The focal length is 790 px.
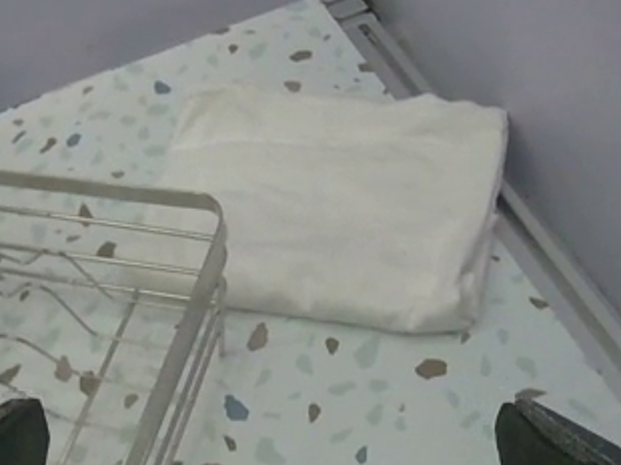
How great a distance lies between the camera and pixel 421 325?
1.604 ft

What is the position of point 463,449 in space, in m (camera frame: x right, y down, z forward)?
(0.088, 0.125, 0.446)

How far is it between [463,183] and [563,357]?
0.137m

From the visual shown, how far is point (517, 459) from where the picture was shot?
13.7 cm

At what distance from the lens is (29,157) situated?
0.661 metres

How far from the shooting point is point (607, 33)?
44.7cm

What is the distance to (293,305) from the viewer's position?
1.675 feet

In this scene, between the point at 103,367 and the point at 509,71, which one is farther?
the point at 509,71

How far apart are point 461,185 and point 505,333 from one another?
109mm

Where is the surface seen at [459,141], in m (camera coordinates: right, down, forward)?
(0.105, -0.063, 0.573)

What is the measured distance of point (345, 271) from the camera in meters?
0.512

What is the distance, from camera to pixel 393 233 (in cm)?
52.9

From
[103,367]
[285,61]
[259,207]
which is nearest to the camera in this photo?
[103,367]

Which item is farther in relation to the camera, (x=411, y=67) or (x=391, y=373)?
(x=411, y=67)

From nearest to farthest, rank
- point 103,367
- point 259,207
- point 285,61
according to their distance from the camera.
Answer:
point 103,367 < point 259,207 < point 285,61

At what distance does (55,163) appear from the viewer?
653mm

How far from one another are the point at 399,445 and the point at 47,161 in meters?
0.385

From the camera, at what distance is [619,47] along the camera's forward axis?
440 mm

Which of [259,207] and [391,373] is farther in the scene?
[259,207]

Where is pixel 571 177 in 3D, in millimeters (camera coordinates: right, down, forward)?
(171, -35, 531)

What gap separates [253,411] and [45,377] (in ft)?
0.485

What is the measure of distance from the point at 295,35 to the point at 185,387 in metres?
0.373

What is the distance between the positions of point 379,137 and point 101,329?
0.800 feet
